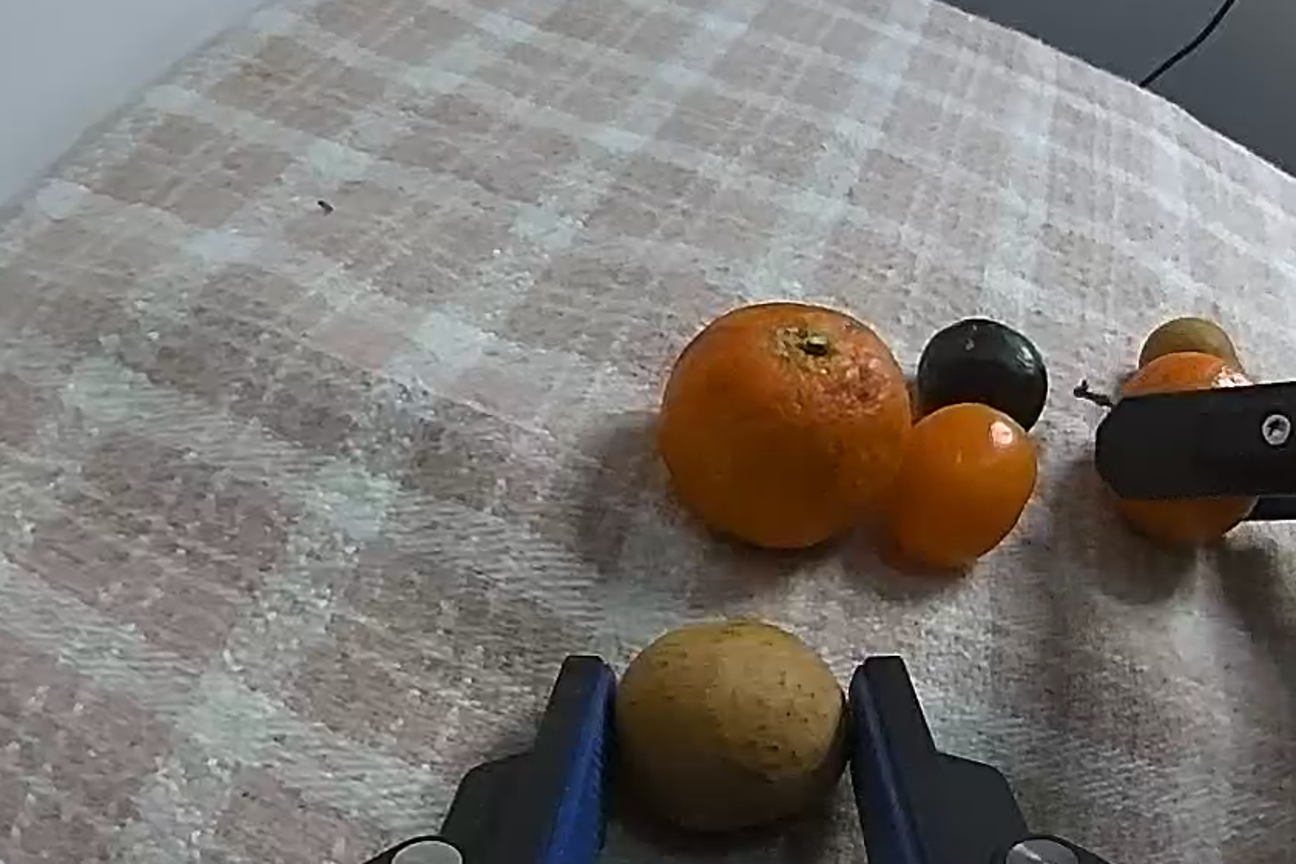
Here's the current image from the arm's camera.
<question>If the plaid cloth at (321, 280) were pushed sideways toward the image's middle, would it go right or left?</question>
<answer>right</answer>
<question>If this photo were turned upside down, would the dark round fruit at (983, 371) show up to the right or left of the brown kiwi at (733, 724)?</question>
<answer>left</answer>
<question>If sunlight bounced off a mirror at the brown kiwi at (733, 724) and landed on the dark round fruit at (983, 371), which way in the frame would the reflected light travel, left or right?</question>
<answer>right</answer>
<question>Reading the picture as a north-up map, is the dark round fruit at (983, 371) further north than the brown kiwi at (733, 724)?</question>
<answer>yes</answer>
